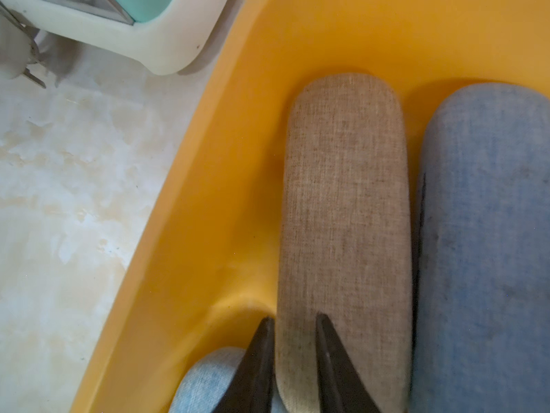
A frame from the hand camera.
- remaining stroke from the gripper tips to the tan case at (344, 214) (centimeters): 2.6
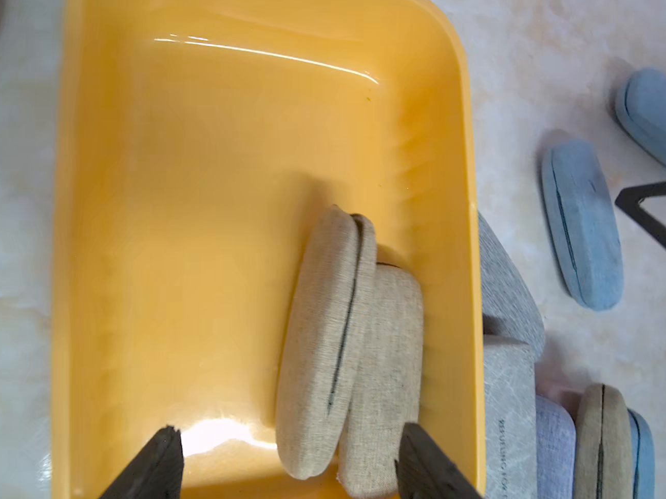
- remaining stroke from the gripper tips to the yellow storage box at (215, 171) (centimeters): 18.2
